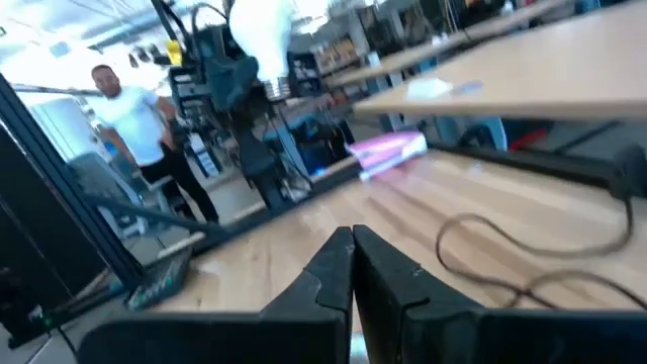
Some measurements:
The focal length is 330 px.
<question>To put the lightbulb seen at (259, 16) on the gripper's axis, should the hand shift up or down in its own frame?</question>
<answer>Up.</answer>
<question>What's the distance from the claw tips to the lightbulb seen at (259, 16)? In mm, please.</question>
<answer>368 millimeters.</answer>
